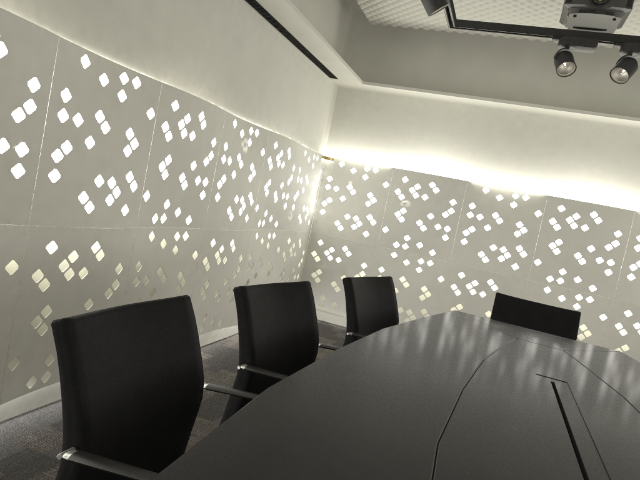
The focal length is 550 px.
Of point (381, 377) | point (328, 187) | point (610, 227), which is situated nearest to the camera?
point (381, 377)

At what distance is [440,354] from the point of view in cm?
170

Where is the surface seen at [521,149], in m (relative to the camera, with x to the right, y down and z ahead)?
(1.58, -0.71, 4.34)

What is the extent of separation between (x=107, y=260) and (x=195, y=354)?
118 cm

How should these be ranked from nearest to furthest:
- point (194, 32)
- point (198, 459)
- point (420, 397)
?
point (198, 459) → point (420, 397) → point (194, 32)

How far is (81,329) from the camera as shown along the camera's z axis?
1.00 m

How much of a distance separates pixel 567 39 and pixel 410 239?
2.10 metres

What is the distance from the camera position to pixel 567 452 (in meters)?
1.10

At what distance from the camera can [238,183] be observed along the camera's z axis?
130 inches

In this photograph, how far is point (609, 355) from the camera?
7.45ft

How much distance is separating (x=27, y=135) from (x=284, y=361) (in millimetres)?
1129

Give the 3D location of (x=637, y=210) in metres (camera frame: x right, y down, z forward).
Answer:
(2.35, -0.21, 4.10)

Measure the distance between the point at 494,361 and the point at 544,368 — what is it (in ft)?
0.61

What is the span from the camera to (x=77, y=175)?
2.07 metres

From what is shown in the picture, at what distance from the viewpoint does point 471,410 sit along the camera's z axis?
4.07 ft

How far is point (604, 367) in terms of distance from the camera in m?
2.02

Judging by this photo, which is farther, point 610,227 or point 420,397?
point 610,227

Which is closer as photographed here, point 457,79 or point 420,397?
point 420,397

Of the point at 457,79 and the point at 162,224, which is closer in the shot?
the point at 162,224

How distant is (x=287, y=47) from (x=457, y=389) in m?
2.88

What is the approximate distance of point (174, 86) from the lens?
262 centimetres

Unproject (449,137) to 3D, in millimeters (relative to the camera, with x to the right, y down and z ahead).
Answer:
(1051, -838, 4515)

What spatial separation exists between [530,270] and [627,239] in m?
0.69
